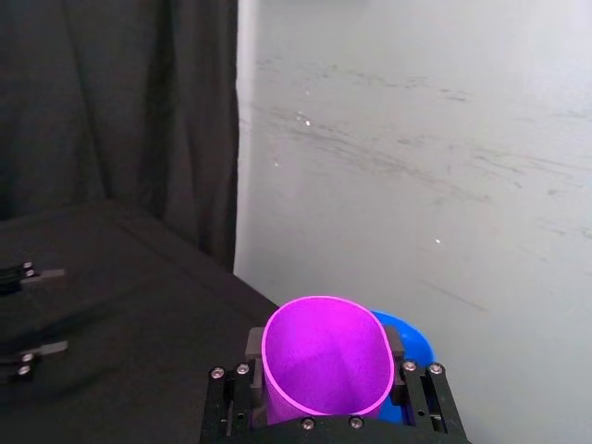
Next: point column 95, row 167 or point column 294, row 390, which is closer to the camera? Answer: Point column 294, row 390 is closest.
Next: point column 485, row 96 or point column 107, row 380, which is closer to the camera? Answer: Point column 107, row 380 is closest.
Next: point column 329, row 379 or point column 99, row 340, which is closer to the camera? Answer: Point column 329, row 379 is closest.
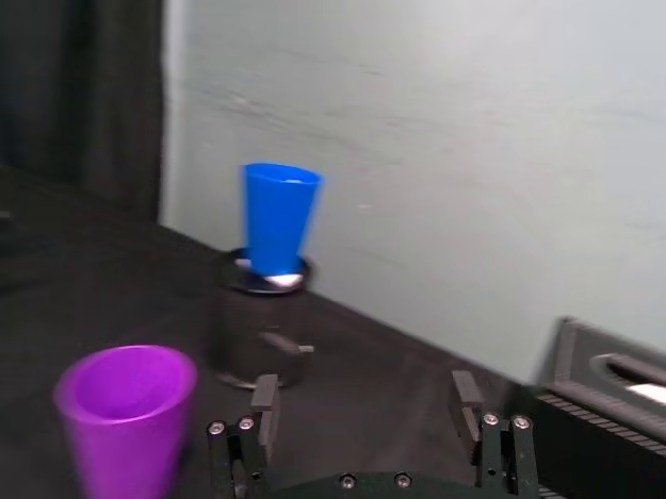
Next: point column 597, row 315 or point column 243, row 81, which is closer to the camera? Answer: Point column 597, row 315 is closest.
Next: point column 652, row 68 or point column 534, row 189, which is closer to the camera? Answer: Point column 652, row 68 is closest.
Next: point column 654, row 159 or point column 385, row 139, which is closer to the camera? Answer: Point column 654, row 159 is closest.
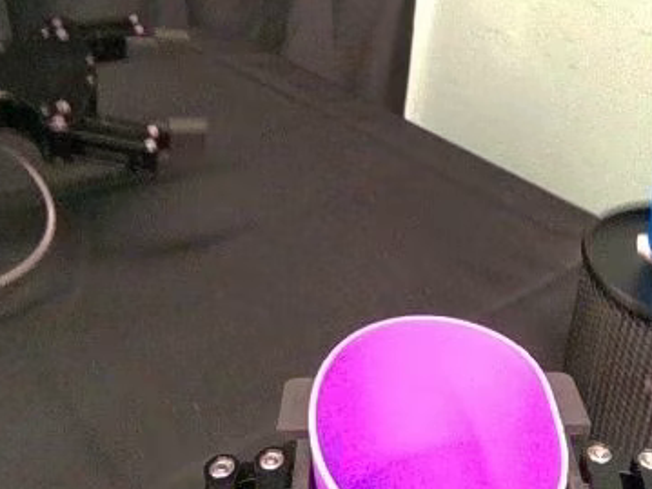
Next: point column 280, row 468 or point column 300, row 288, which is closer to the camera? Answer: Point column 280, row 468 is closest.
Next: point column 583, row 37 or point column 431, row 475, which is closer to the camera? Answer: Point column 431, row 475 is closest.
Next: point column 189, row 13 or point column 177, row 235, which is closer to the camera? Answer: Point column 177, row 235 is closest.
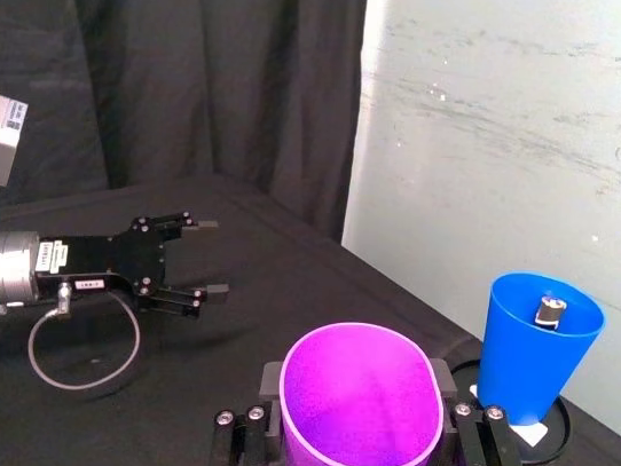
Next: point column 578, row 60 or point column 458, row 143, which is closer to the camera? Answer: Point column 578, row 60 is closest.
Next: point column 327, row 147 or point column 266, row 16, which is closer to the camera? Answer: Point column 266, row 16 is closest.
